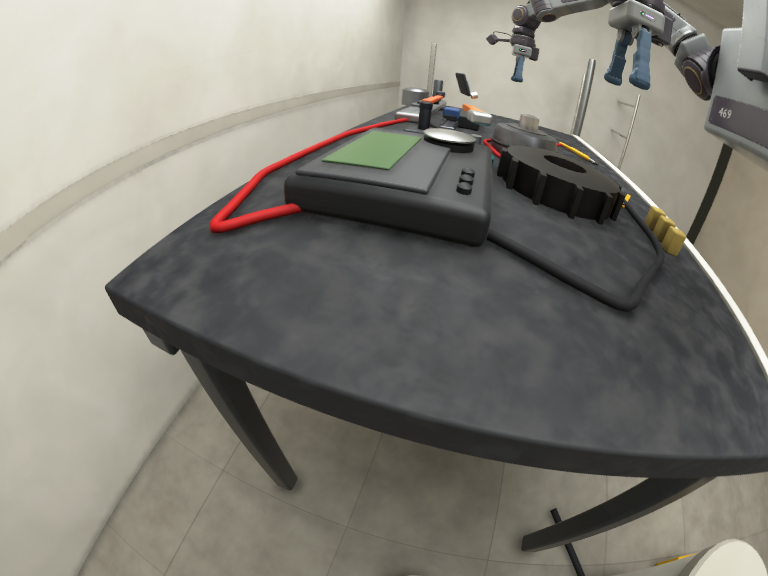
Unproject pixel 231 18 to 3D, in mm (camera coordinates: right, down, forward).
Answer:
(-511, -902, 712)

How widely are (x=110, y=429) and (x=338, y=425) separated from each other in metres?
0.792

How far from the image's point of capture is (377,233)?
397 mm

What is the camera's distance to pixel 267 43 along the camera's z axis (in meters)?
0.931

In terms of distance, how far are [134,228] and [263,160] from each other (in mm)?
654

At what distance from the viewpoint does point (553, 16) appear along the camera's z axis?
48.6cm

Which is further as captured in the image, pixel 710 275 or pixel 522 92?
pixel 522 92

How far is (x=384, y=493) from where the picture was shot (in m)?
0.867

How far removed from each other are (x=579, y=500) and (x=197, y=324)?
1252mm

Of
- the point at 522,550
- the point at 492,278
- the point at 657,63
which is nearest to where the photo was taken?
the point at 492,278

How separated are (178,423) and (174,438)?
0.214 feet

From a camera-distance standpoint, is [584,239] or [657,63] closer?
[584,239]

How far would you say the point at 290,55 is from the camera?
1.092 metres

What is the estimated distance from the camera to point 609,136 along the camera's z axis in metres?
2.319

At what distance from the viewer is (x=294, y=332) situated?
0.864ft

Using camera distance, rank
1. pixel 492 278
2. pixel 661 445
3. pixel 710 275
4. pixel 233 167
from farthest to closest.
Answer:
pixel 233 167 > pixel 710 275 > pixel 492 278 > pixel 661 445

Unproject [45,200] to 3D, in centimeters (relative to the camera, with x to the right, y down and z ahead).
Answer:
(-74.9, -19.4, 39.9)

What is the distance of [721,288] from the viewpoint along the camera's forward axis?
1.189 feet

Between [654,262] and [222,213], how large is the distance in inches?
26.06

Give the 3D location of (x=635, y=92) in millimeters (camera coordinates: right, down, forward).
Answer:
(2375, -1846, 1945)

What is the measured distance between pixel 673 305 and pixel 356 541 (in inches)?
38.25

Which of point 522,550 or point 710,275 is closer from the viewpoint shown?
point 710,275

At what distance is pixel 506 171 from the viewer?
59.1cm
